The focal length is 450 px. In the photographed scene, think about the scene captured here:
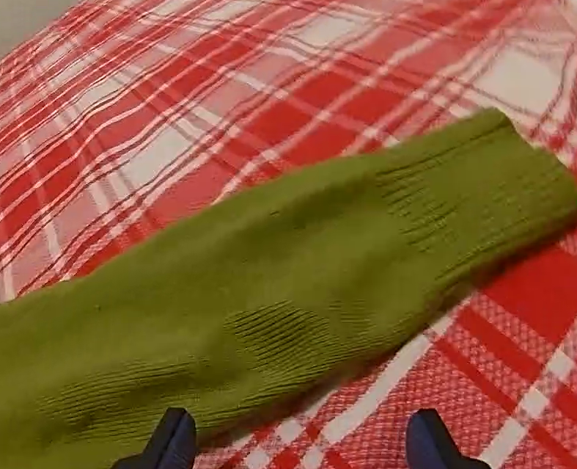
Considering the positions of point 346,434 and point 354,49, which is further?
point 354,49

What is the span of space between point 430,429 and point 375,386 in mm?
35

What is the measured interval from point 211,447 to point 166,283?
0.067 metres

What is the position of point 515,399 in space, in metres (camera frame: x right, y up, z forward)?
(0.062, -0.043, 0.104)

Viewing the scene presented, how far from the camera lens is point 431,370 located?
4.76 inches

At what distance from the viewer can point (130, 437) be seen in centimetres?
13.3

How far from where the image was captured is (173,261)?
0.177 metres

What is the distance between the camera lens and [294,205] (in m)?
0.173

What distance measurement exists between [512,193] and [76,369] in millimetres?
171

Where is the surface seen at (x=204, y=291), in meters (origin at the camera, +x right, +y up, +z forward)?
(-0.031, -0.021, 0.165)

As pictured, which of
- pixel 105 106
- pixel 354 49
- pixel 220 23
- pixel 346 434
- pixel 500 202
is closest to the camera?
pixel 346 434

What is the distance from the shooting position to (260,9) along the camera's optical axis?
39.9 centimetres

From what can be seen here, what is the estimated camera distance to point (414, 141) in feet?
0.586

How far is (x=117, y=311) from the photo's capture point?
0.172 meters

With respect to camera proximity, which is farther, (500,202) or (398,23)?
(398,23)

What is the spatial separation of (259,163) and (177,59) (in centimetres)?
20.7

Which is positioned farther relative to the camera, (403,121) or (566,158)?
(403,121)

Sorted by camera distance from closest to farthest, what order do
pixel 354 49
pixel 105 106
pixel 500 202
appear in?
pixel 500 202 < pixel 354 49 < pixel 105 106

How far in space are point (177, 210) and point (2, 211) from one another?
182 millimetres

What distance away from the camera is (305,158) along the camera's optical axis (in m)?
0.214

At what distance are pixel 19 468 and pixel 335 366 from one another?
0.428 feet

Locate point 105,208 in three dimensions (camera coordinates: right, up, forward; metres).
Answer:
(-0.107, 0.018, 0.249)

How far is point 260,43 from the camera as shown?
33.3 cm
